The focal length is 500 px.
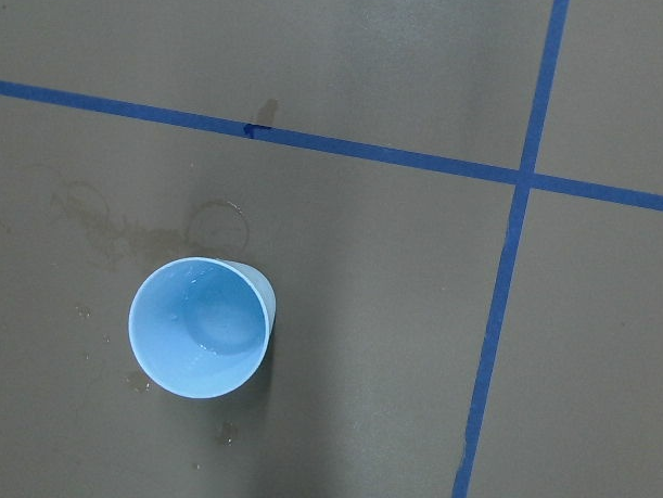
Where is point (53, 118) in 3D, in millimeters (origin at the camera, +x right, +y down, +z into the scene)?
(-198, -93, 354)

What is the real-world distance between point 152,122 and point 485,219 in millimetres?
241

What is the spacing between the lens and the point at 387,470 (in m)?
0.356

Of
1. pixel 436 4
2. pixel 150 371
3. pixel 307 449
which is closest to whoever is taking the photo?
pixel 150 371

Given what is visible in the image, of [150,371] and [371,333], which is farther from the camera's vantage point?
[371,333]

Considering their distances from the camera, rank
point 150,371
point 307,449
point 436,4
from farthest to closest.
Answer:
point 307,449, point 436,4, point 150,371

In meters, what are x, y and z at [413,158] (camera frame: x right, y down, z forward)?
(0.056, -0.062, 0.342)

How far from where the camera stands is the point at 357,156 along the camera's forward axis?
1.129 feet

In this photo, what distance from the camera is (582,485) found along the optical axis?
350 millimetres

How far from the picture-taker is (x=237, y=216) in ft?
1.152

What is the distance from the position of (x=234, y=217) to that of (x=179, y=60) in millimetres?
116

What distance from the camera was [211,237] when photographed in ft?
1.158

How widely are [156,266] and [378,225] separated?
160 mm

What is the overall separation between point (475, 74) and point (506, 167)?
2.60 inches

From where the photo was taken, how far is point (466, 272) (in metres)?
0.345

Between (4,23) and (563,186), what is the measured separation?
0.407m

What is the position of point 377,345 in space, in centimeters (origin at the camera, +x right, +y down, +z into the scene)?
(3.2, 6.8, 35.1)

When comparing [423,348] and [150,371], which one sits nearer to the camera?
[150,371]

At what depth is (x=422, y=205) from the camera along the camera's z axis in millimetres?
344

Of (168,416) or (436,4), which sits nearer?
(436,4)

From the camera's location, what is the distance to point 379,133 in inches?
13.48

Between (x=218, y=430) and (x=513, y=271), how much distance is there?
0.236 metres

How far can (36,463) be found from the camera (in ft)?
1.213
